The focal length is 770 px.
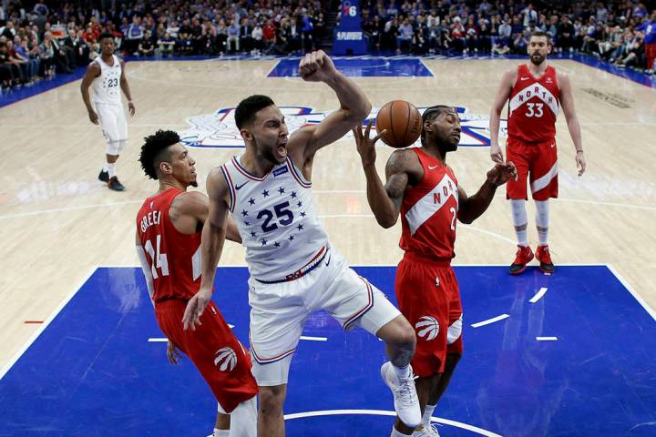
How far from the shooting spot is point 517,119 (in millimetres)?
7129

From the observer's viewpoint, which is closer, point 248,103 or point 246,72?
point 248,103

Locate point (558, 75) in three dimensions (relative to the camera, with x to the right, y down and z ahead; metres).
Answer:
(2.09, -1.30, 7.00)

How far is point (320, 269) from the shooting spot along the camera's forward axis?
3949 millimetres

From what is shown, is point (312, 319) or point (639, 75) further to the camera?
point (639, 75)

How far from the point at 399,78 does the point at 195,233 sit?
16535 mm

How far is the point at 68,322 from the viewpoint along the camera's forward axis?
20.2 ft

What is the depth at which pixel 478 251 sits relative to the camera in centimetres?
774

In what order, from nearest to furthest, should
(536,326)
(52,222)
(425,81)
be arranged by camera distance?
(536,326) < (52,222) < (425,81)

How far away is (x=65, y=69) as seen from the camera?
2192 cm

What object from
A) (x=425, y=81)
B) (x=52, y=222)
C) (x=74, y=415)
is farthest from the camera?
(x=425, y=81)

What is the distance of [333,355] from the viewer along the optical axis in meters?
5.62

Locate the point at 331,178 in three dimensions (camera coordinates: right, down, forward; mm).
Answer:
(43, -530, 10352)

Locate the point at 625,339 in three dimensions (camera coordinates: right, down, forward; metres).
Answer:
(2.25, 0.91, 5.84)

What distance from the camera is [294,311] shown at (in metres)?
3.94

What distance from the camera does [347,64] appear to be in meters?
23.8

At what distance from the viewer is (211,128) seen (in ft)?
45.1

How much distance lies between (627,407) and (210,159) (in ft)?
25.7

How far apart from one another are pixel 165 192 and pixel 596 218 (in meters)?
6.01

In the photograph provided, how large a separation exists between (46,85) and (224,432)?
1700cm

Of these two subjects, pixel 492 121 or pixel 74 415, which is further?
pixel 492 121

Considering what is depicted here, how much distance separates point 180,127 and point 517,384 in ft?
32.6

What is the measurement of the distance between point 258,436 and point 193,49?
80.9ft
